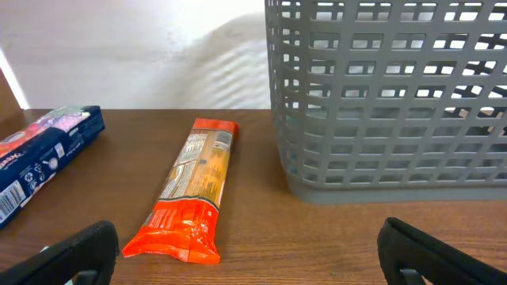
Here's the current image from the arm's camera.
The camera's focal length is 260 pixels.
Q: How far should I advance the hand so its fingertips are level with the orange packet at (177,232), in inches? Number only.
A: 4.9
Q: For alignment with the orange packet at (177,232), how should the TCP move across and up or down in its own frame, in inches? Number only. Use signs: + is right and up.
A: -3.1, -5.0
